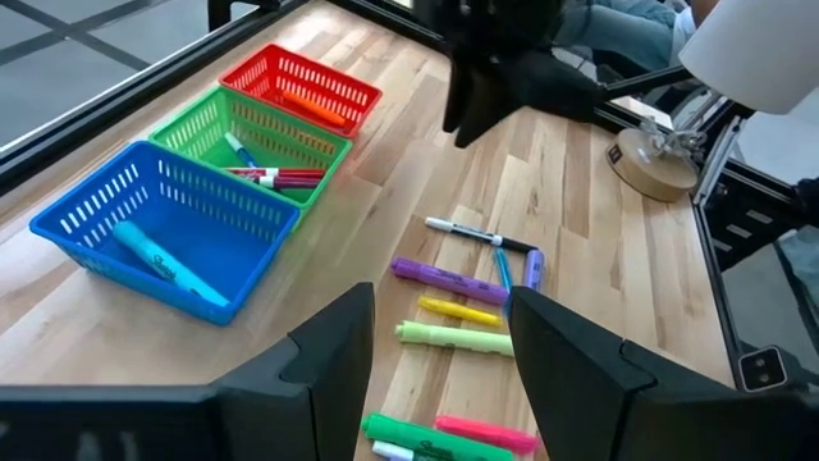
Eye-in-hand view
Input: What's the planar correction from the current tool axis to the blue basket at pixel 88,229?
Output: left by 10.5 in / down by 2.1 in
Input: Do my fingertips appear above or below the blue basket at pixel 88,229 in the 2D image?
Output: below
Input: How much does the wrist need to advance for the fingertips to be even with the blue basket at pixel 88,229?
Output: 8.2 in
